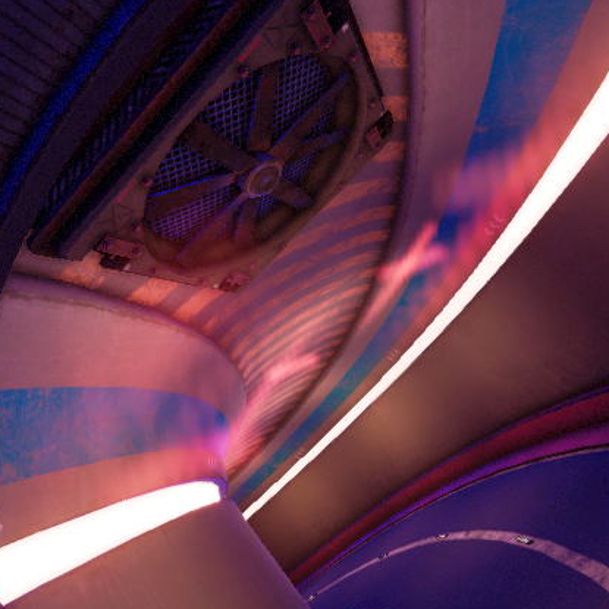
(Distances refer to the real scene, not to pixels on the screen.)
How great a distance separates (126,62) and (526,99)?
956 cm

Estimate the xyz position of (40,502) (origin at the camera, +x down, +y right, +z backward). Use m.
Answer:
(3.37, -4.43, -8.25)

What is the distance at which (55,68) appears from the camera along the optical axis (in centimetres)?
580

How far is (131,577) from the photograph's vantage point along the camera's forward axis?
9.13 metres

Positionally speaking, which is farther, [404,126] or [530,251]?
[530,251]

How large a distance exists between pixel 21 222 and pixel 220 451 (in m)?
14.7

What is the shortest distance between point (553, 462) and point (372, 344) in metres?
12.9

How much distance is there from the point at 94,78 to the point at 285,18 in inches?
100

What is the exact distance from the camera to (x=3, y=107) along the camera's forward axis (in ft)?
18.7

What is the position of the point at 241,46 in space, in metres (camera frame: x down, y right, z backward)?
(-3.37, -0.79, -6.38)

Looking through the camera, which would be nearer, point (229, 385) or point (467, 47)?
point (467, 47)

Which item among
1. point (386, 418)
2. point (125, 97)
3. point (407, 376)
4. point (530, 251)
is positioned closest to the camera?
point (125, 97)

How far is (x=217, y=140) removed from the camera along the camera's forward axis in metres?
7.70

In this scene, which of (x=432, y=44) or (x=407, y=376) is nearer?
(x=432, y=44)

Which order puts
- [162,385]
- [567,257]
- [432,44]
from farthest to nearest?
[567,257] → [162,385] → [432,44]

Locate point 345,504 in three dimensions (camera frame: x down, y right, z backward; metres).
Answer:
(17.46, 3.74, -40.15)

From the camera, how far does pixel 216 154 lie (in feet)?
26.0

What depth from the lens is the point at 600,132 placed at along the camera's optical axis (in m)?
11.7

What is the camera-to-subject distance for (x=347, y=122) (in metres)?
10.2

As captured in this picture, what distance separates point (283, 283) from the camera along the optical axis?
17.0 m

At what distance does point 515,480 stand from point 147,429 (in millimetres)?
17723

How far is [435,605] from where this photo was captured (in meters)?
16.4

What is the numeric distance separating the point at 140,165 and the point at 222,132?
194cm
